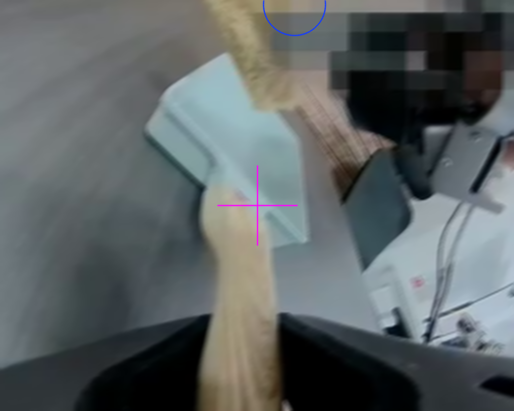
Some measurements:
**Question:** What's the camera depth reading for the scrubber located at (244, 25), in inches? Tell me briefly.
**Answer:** It's about 4.7 inches away.

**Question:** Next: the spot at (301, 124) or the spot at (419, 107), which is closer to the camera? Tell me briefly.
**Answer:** That would be the spot at (419, 107).

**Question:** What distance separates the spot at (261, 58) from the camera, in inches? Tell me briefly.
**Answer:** It's about 5.2 inches away.

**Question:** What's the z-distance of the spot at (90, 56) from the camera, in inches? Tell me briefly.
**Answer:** That's 5.1 inches.

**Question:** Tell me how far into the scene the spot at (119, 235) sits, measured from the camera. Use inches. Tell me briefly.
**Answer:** I'd estimate 4.1 inches.

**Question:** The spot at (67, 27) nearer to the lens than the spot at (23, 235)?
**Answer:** No

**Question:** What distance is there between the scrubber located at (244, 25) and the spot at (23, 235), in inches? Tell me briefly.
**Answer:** Looks like 5.9 inches.

